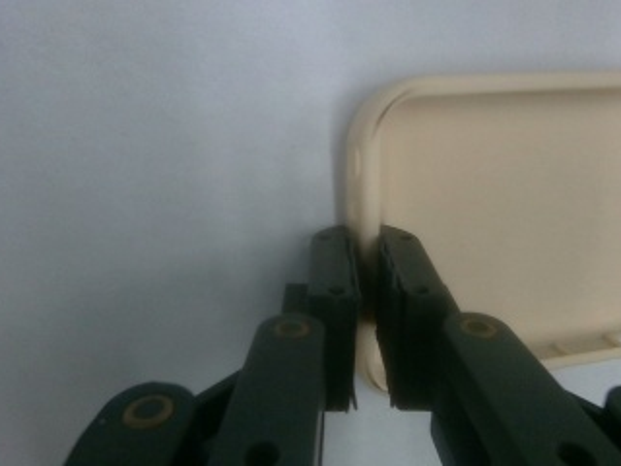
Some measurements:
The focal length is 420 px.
Depth to pixel 82,92, please. Answer in cm.
9.0 cm

I'd like the distance from the camera to pixel 239,162. Answer in cm.
10.1 cm

Say how far pixel 371,447 is from pixel 414,166. Answer in cm.
8.9 cm

